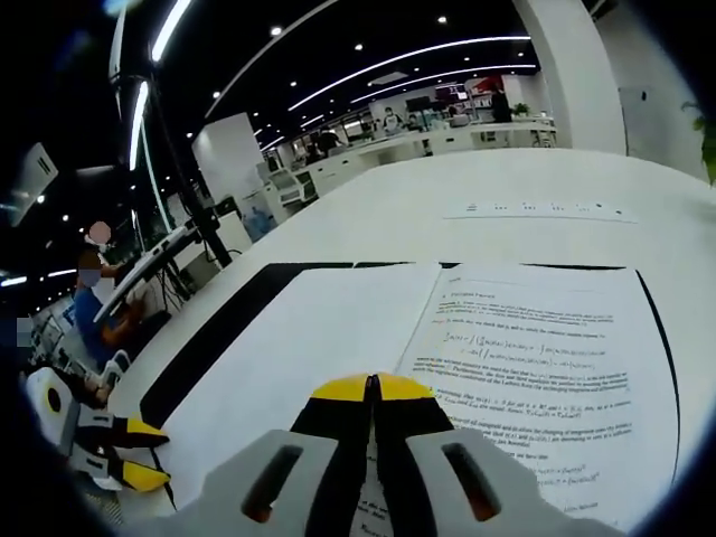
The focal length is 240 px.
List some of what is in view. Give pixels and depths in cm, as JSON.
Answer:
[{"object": "printed page", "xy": [537, 337], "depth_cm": 10.9}, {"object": "blank page", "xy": [326, 324], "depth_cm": 19.4}]

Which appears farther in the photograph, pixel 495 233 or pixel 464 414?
pixel 495 233

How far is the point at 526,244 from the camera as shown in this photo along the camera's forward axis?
19.9cm

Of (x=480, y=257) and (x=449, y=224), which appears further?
(x=449, y=224)

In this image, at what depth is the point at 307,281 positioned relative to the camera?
0.278 metres

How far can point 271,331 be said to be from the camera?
214 mm

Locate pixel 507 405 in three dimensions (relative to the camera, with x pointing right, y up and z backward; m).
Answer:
(0.068, -0.064, -0.087)

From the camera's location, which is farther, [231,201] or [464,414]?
[231,201]

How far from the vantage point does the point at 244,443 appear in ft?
0.367

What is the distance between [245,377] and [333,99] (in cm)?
645.2

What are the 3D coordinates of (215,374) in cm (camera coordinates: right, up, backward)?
(-15.1, -9.9, -18.4)

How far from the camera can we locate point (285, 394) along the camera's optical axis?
0.143 m

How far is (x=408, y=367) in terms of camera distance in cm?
12.9

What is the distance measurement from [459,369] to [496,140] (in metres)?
4.680

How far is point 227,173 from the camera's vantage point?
11.853 ft

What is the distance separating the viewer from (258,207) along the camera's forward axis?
3.952 m

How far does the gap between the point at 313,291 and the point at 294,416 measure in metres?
0.145

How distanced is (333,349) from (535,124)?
2727mm
